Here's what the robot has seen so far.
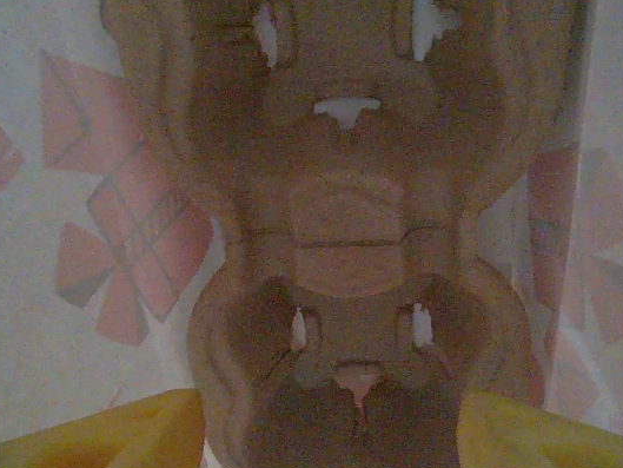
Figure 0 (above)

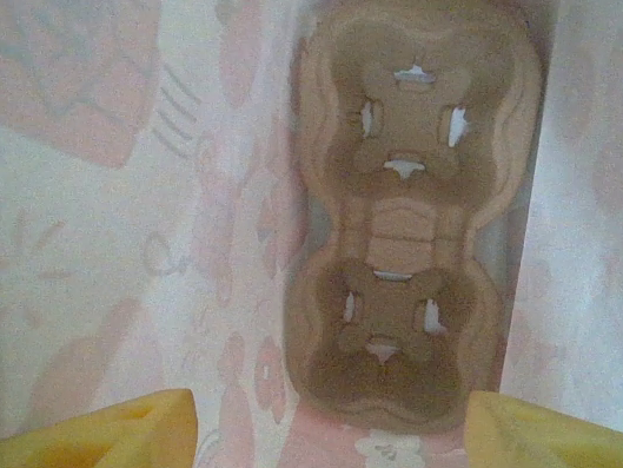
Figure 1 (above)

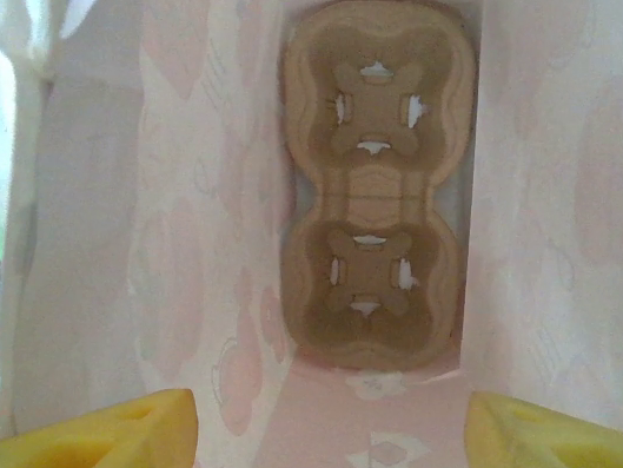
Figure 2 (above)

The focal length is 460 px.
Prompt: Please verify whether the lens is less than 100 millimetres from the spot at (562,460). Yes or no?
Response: Yes.

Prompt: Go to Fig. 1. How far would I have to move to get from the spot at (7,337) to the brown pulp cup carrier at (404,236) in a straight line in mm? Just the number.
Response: 175

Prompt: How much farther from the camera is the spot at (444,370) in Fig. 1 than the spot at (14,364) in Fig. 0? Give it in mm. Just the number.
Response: 35

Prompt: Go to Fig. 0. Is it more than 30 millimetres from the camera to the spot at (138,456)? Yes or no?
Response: Yes.

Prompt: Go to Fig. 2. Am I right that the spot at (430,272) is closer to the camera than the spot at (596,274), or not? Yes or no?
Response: No.

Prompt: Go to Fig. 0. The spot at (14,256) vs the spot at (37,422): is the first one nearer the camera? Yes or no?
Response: Yes.

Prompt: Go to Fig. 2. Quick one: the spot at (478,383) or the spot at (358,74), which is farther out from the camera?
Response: spot at (358,74)

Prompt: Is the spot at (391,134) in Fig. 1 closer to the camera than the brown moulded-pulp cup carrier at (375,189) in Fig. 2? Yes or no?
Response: Yes.

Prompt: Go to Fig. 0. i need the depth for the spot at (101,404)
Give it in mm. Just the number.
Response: 212

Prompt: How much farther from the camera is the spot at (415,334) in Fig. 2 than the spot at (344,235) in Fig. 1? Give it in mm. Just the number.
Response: 63

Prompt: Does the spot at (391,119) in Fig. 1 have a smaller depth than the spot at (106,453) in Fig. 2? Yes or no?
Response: No.

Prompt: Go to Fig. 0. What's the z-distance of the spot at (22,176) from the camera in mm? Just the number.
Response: 177

